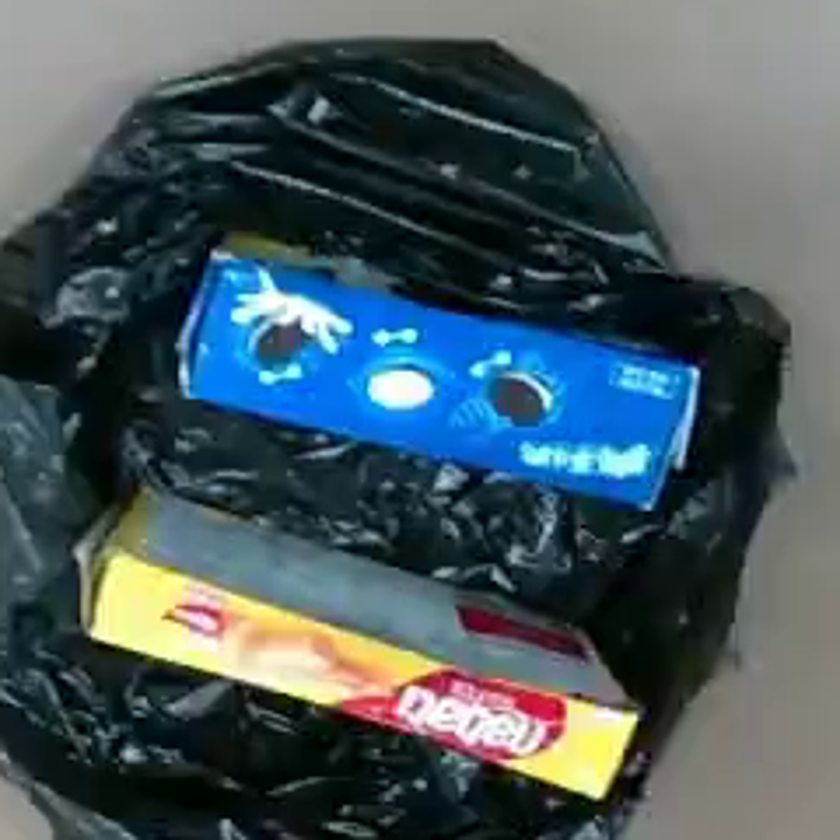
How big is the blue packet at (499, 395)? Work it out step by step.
True span ≈ 18.1 cm
Edges: (189, 312), (683, 444)
Span in the image = sqrt((683 - 189)^2 + (444 - 312)^2) = 511 px
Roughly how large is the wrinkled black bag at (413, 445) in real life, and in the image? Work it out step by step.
True span ≈ 33.2 cm
Edges: (52, 825), (643, 204)
Span in the image = sqrt((643 - 52)^2 + (825 - 204)^2) = 857 px
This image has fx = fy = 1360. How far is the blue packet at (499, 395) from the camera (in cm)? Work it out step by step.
Depth = focal length * true span / span in the image = 1360 * 18.1 / 511 = 48.2 cm
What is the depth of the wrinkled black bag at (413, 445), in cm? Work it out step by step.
Depth = focal length * true span / span in the image = 1360 * 33.2 / 857 = 52.7 cm
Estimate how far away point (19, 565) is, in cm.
50.7
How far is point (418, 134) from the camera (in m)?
0.475
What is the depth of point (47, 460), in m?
0.480
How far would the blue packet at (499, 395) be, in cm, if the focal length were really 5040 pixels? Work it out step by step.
Depth = focal length * true span / span in the image = 5040 * 18.1 / 511 = 178.5 cm
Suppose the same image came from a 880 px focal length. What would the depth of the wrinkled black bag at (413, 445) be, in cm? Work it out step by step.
Depth = focal length * true span / span in the image = 880 * 33.2 / 857 = 34.1 cm
